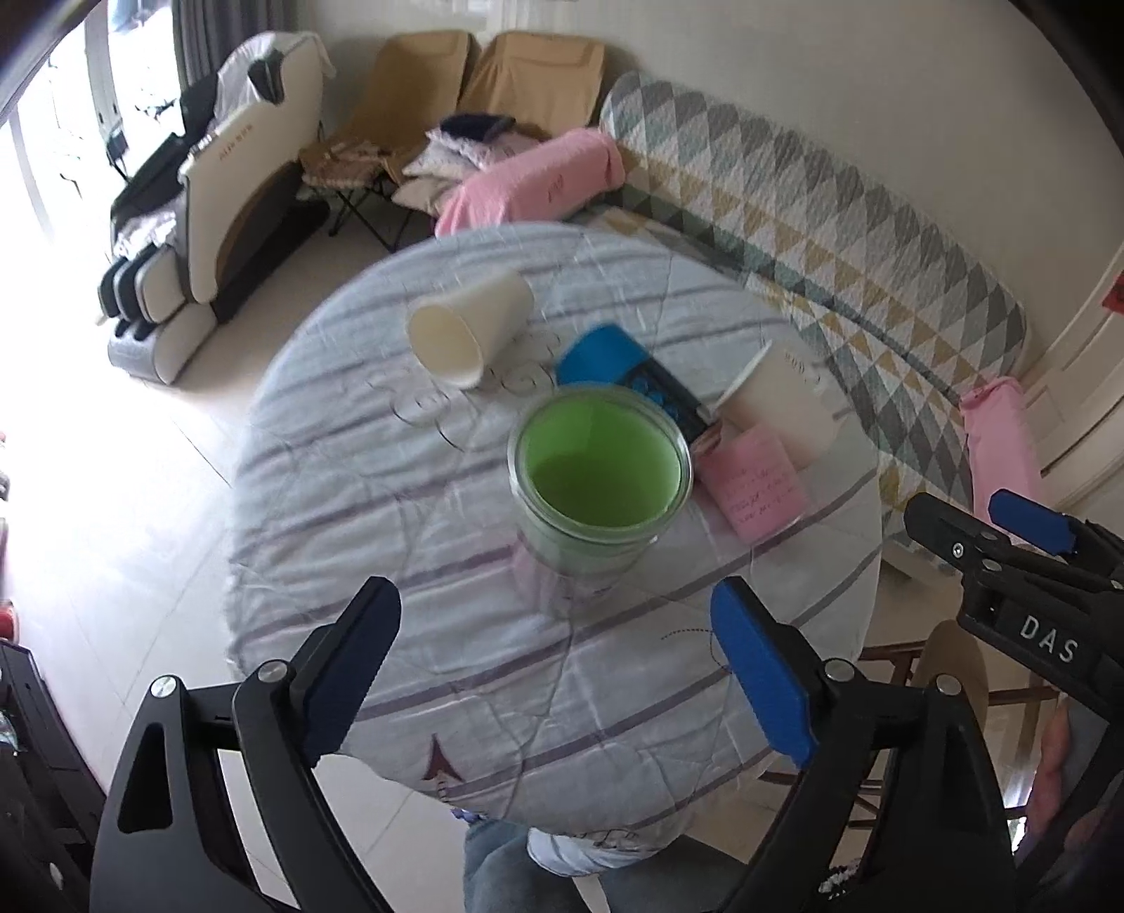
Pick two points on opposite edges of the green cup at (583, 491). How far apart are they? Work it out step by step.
Actual size ≈ 6.4 cm
Endpoints: (515, 496), (690, 484)
Size in pixels = √((690 − 515)² + (496 − 484)²) = 175 px
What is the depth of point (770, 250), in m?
1.041
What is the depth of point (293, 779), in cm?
4.2
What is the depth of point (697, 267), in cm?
44.6
